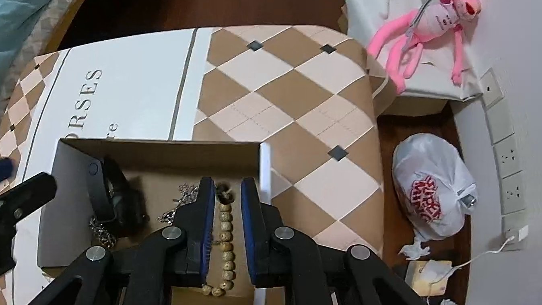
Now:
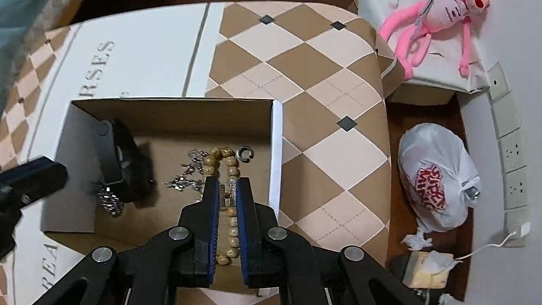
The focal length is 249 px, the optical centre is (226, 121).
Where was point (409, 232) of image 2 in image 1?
[406, 243]
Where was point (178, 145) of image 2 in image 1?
[169, 180]
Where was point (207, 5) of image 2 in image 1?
[194, 31]
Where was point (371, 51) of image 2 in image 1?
[363, 74]
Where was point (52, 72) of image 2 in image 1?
[41, 99]
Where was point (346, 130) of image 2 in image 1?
[337, 160]
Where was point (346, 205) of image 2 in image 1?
[338, 234]
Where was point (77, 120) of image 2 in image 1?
[67, 159]
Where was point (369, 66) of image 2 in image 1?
[360, 90]
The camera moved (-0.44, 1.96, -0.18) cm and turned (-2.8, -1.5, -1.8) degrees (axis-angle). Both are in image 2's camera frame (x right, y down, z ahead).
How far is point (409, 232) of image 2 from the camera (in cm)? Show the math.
Match in image 1: (406, 243)
Lens distortion: too large to triangulate
Depth ≈ 48.7 cm
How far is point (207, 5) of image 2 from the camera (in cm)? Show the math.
Match in image 1: (194, 31)
Lens distortion: too large to triangulate
Depth ≈ 29.3 cm
